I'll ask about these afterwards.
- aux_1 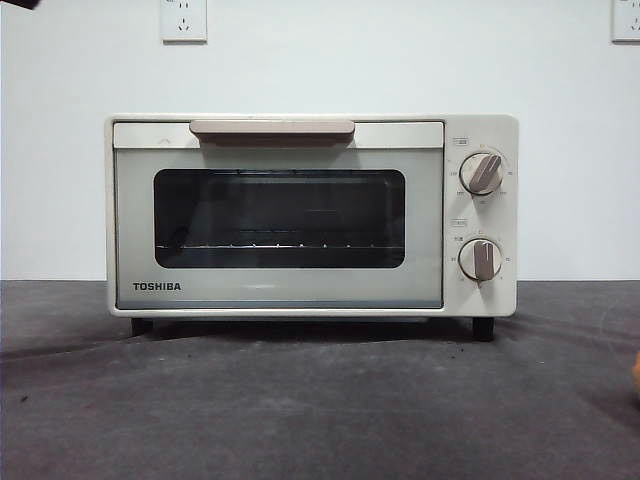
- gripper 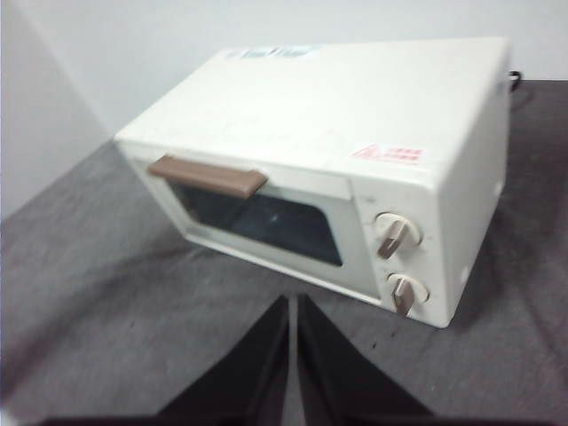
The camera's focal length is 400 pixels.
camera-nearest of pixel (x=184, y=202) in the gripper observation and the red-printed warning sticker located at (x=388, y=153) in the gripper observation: the red-printed warning sticker located at (x=388, y=153) in the gripper observation
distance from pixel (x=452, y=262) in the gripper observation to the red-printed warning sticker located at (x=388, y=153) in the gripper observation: 0.107m
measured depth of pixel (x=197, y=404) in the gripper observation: 0.069m
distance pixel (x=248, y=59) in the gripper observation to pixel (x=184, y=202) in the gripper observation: 0.196m
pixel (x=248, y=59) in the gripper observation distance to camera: 0.488m
